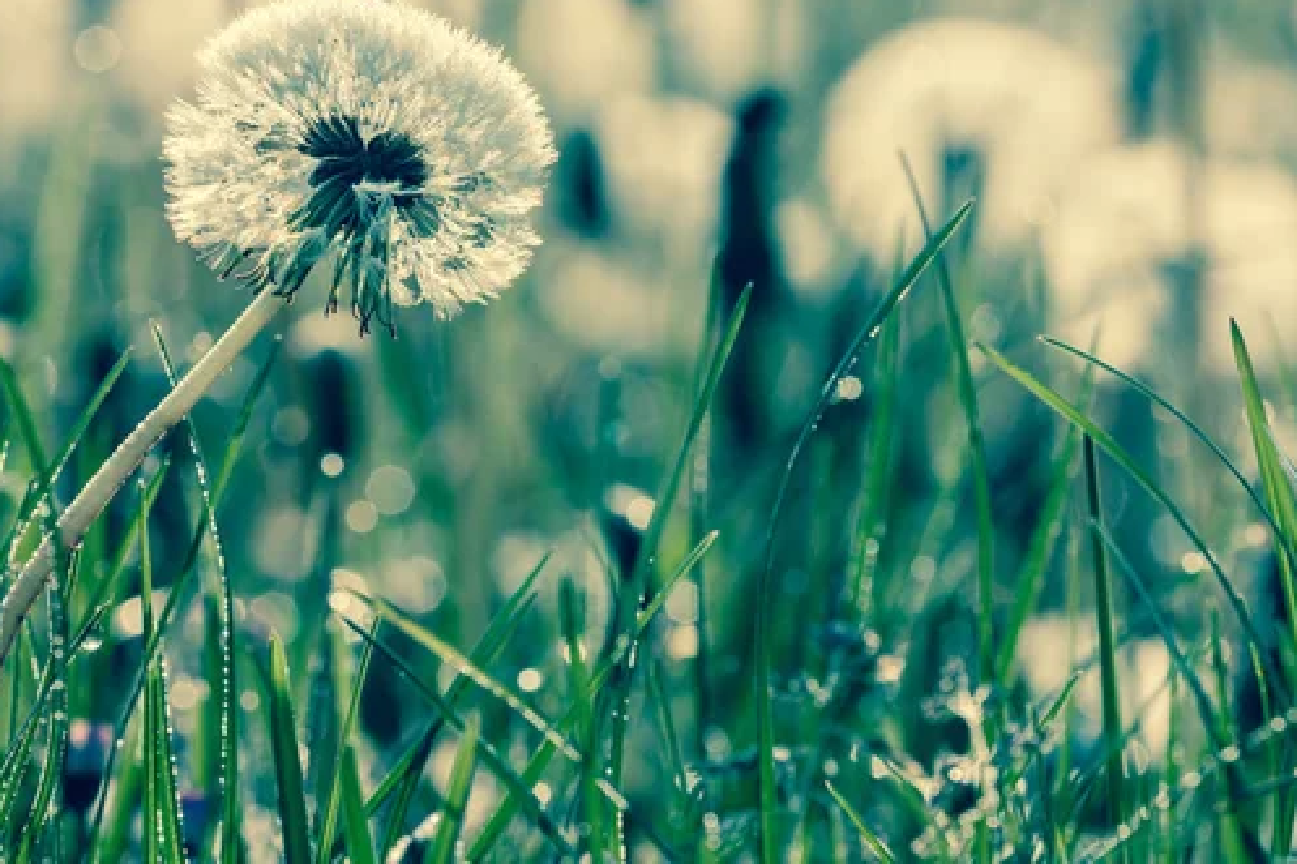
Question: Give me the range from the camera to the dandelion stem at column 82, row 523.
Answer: The camera is 28.3 cm from the dandelion stem at column 82, row 523.

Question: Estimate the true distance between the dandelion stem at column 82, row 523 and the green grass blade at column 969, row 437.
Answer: About 12.6 cm, straight-line.

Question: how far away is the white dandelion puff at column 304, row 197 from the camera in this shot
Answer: About 30.8 cm.

